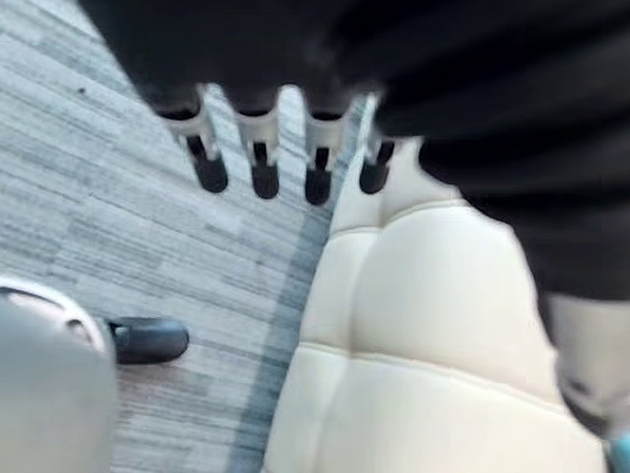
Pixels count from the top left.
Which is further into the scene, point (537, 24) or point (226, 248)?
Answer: point (226, 248)
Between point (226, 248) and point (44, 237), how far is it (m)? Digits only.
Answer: 0.264
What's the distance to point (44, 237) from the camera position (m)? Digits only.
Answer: 0.512
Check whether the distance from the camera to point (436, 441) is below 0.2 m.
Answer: no
